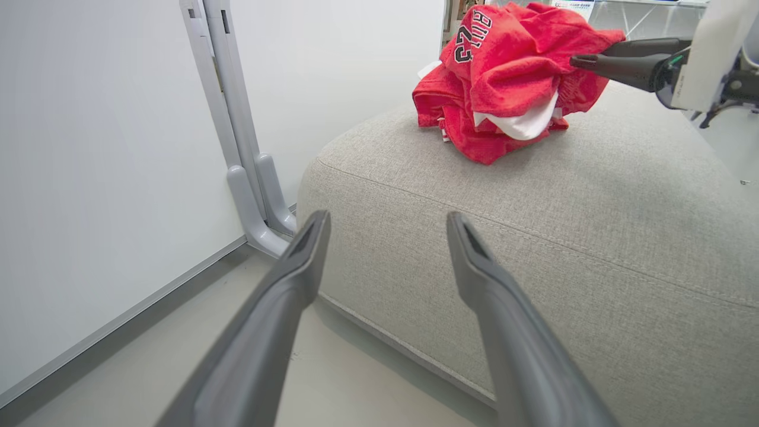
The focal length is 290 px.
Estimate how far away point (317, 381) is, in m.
0.452
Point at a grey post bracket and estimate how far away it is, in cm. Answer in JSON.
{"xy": [237, 118], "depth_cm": 54.6}
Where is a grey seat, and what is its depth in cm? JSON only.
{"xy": [564, 196], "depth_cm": 27.7}
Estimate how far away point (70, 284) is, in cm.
38.8
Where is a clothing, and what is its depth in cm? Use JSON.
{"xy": [504, 65], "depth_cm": 25.4}
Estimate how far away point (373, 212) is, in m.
0.332
